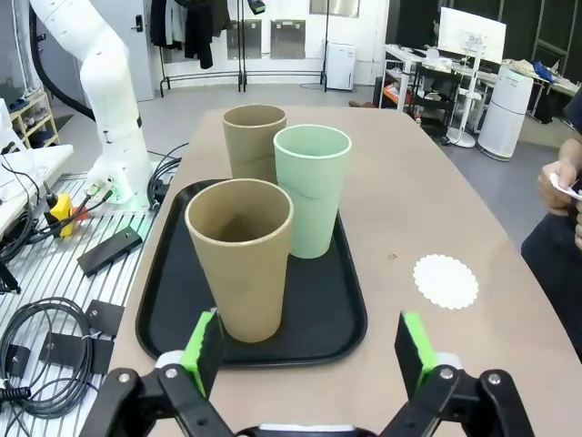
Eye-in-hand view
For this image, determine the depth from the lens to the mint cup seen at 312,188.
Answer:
0.35 m
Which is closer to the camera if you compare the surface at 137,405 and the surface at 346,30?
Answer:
the surface at 137,405
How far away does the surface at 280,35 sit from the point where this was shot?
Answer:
3.58 m
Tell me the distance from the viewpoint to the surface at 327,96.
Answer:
3.66 m
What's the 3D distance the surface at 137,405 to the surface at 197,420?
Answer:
0.03 m
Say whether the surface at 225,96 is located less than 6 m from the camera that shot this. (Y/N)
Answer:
Y
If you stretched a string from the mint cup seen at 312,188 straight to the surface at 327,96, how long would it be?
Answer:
3.66 m
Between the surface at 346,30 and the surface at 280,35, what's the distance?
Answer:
0.85 m
